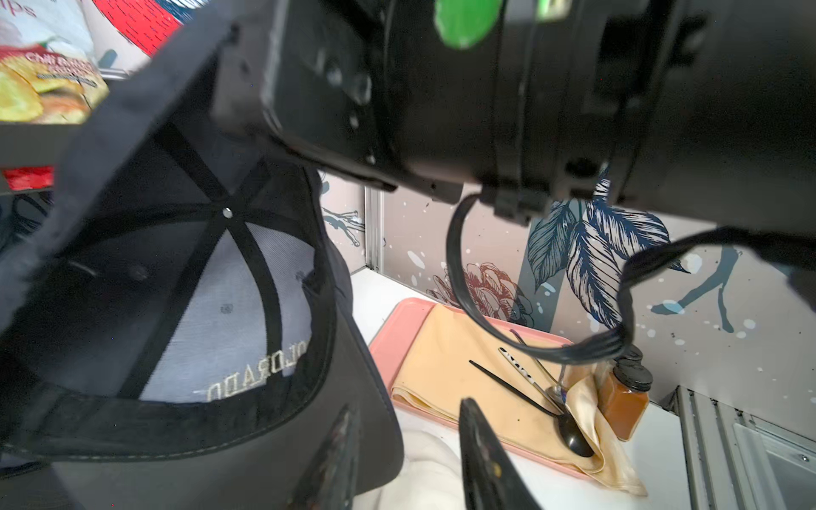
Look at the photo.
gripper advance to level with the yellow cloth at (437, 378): 28.4 cm
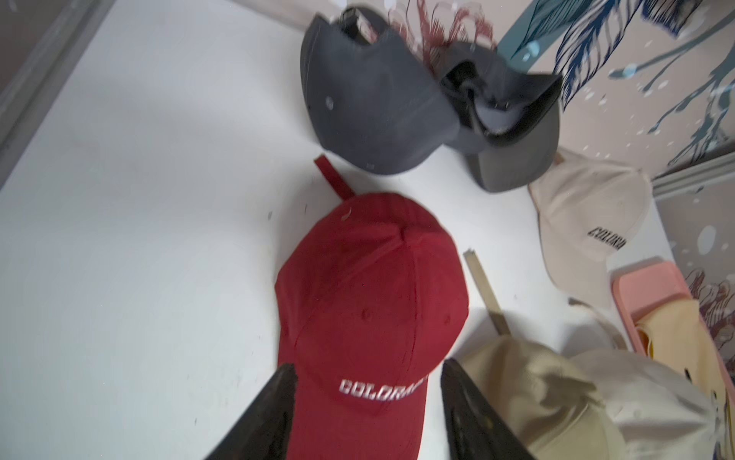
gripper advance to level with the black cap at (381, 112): 17.7 cm
